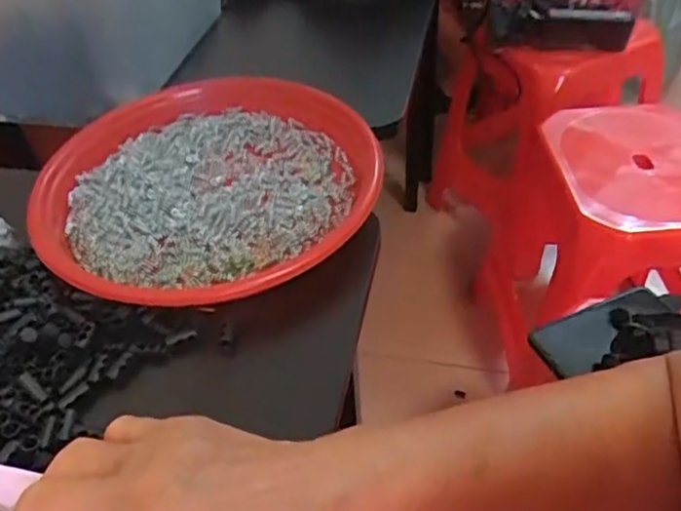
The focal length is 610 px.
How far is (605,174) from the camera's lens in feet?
3.092

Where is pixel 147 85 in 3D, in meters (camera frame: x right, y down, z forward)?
(-0.165, -0.145, 0.522)

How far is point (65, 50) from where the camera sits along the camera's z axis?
492 millimetres

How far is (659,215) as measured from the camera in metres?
0.815

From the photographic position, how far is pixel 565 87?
112.0 cm

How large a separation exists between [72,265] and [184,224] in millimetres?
75

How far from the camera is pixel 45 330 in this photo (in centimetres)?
34.2

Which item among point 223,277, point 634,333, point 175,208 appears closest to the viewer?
point 223,277

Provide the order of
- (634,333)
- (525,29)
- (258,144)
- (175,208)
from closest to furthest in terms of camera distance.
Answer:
(175,208), (258,144), (634,333), (525,29)

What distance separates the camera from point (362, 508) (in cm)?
24.3

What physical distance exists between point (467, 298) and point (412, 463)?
142.5 cm

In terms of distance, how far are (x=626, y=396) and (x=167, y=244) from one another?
0.950ft

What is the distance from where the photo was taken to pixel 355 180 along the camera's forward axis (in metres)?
0.441

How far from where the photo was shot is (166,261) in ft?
1.293

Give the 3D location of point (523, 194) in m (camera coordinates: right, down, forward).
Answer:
(0.358, -0.119, 1.194)

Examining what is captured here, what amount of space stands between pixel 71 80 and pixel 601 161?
752 millimetres

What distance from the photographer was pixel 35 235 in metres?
0.388

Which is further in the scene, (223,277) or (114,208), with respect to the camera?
(114,208)

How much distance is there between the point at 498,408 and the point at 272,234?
0.180 metres

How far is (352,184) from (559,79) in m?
0.794

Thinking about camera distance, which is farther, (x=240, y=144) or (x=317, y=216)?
(x=240, y=144)

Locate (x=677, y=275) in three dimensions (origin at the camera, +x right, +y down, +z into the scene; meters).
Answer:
(0.467, 0.028, 0.848)

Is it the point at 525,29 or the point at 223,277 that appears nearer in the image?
the point at 223,277
